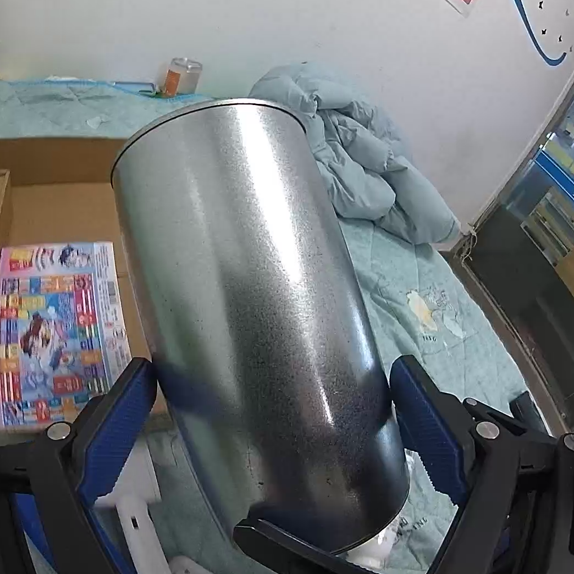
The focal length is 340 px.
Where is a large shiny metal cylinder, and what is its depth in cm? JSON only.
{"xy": [255, 323], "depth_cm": 10.0}
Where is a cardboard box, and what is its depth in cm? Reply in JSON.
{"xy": [8, 192], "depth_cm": 31.9}
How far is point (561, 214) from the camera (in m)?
1.79
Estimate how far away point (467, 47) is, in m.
1.08
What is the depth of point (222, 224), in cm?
10.3
